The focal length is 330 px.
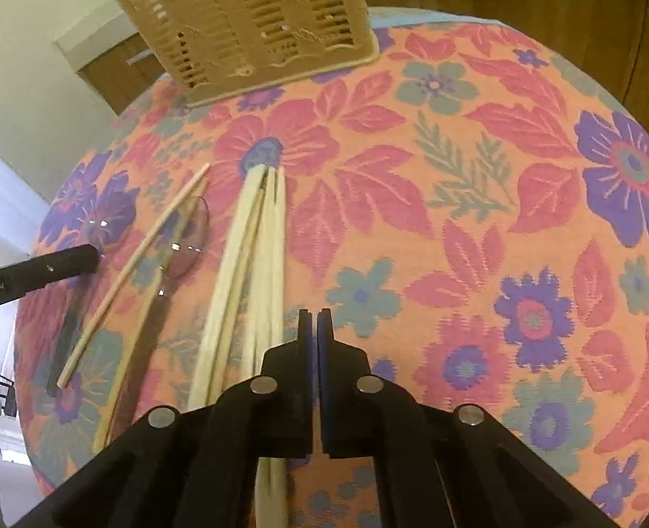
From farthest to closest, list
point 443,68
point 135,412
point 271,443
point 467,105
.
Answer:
point 443,68 > point 467,105 > point 135,412 > point 271,443

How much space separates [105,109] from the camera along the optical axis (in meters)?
0.533

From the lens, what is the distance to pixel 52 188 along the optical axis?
445 mm

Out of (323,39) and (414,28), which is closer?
(323,39)

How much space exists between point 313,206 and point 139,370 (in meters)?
0.139

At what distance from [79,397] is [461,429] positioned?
9.08 inches

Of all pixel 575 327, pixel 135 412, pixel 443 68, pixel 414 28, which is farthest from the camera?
pixel 414 28

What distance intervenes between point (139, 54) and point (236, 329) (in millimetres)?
551

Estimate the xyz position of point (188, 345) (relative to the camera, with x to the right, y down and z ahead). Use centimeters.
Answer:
(-7.2, 4.5, 15.9)

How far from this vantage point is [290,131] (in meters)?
0.210

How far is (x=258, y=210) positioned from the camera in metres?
0.184

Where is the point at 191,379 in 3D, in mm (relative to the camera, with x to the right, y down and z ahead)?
(-68, 61, 151)

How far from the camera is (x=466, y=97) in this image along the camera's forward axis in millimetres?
184

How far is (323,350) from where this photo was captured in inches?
3.93

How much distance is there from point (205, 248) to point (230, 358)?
70mm

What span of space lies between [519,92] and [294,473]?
26.6 cm

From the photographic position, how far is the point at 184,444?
0.063 m

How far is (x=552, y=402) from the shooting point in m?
0.104

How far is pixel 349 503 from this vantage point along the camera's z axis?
109 mm

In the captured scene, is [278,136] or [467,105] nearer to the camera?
[467,105]

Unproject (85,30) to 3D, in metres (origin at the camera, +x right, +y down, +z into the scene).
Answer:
(-0.503, -0.481, 0.402)

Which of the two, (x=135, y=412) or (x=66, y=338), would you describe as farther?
(x=66, y=338)
